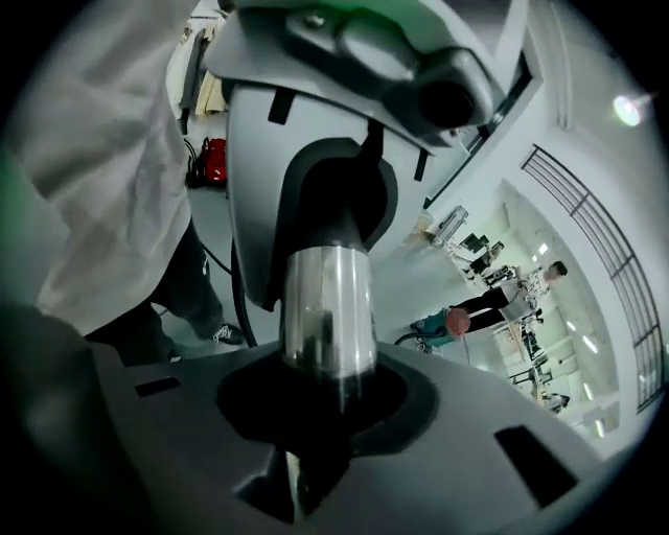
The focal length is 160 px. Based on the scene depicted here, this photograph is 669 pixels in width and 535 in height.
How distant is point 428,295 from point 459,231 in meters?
3.150

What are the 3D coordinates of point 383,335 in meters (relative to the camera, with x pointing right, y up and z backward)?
(0.441, -0.611, -1.195)

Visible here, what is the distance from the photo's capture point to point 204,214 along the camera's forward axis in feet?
3.712

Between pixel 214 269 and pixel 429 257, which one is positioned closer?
pixel 214 269

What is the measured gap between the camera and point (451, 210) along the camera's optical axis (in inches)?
114.79

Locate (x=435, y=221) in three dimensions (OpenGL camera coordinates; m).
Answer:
(2.390, 0.922, -3.125)

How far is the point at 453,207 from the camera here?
2.839 m

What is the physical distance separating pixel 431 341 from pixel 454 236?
12.922 ft

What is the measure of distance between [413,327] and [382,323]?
0.401 metres

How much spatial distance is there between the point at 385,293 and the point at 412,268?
93.0 cm

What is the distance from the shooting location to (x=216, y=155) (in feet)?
3.547

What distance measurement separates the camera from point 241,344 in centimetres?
74.0

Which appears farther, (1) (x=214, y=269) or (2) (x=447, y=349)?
(2) (x=447, y=349)

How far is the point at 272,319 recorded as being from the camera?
907mm

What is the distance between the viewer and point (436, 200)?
2896 mm

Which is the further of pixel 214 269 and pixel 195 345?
pixel 214 269

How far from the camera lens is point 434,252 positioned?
123.55 inches
